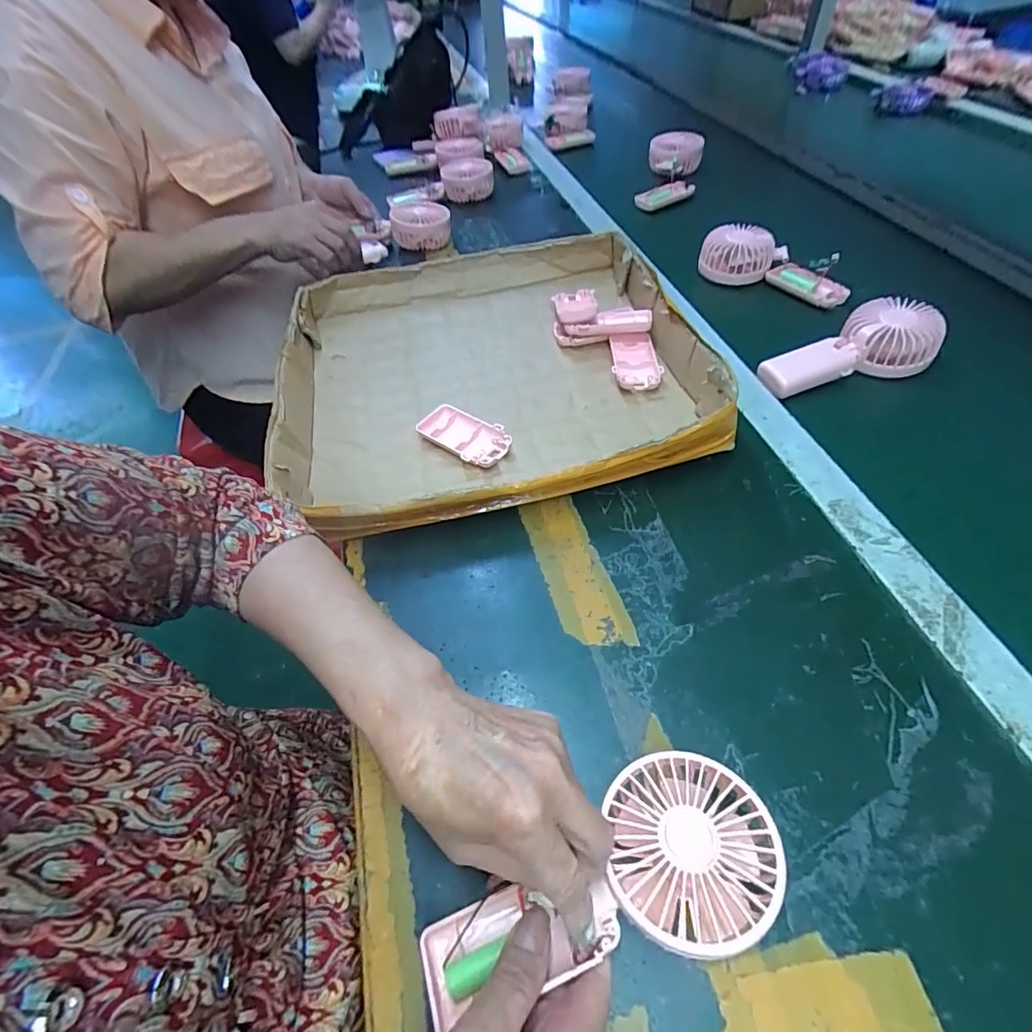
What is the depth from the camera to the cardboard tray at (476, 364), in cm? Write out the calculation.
Edge pixels: (265, 471), (734, 379)
Physical span across the line of sight ~ 49.7 cm
Span in pixels = sqrt((734 - 265)**2 + (471 - 379)**2) = 478 px
Focal length ~ 510 px
Distance = focal length * physical span / span in pixels = 510 * 49.7 / 478 = 53.0 cm
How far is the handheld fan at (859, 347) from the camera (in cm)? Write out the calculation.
Edge pixels: (759, 363), (947, 330)
Physical span across the line of sight ~ 19.1 cm
Span in pixels = sqrt((947 - 759)**2 + (363 - 330)**2) = 191 px
Distance = focal length * physical span / span in pixels = 510 * 19.1 / 191 = 51.0 cm
